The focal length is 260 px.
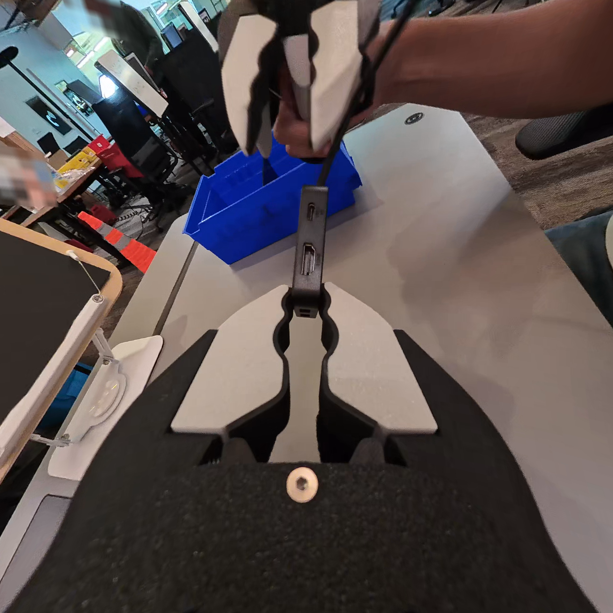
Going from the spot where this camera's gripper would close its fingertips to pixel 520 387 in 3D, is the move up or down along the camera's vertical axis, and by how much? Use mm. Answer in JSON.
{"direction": "down", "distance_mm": 74}

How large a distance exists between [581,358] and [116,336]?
718mm

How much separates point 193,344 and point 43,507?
1.723ft

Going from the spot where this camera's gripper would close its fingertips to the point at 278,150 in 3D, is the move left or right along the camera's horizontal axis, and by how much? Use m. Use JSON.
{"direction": "left", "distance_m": 0.053}

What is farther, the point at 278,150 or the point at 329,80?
the point at 278,150

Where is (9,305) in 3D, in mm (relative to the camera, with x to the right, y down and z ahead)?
(-361, -2, 312)

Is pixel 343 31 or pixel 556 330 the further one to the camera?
pixel 556 330

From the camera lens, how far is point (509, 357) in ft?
0.713

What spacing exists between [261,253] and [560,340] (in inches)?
16.32

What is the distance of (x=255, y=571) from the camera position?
39mm

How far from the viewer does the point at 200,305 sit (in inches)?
18.70

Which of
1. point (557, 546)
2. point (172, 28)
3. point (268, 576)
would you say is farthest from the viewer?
point (172, 28)

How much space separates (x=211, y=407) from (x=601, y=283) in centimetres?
41.9

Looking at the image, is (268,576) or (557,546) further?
(557,546)

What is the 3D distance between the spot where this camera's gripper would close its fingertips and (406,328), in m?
0.171

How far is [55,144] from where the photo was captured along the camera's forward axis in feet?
11.829

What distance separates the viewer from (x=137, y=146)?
2.293 metres

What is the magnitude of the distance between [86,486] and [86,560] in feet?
0.052

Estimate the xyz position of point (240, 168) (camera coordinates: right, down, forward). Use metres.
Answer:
(-0.137, -0.288, 0.536)

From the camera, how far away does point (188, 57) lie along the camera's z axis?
5.893 feet

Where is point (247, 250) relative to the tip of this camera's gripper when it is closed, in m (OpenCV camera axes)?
(-0.107, -0.093, 0.330)

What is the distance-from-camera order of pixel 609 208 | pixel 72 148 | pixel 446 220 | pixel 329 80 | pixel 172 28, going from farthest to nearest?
pixel 72 148 > pixel 172 28 > pixel 609 208 > pixel 446 220 > pixel 329 80

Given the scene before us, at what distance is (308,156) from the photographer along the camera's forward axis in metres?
0.248

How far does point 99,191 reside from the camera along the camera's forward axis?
4.684 metres

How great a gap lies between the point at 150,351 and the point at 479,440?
1.688 feet

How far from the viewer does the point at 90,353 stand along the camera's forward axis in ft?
6.748

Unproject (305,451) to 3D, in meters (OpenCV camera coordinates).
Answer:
(-0.001, 0.141, 0.251)
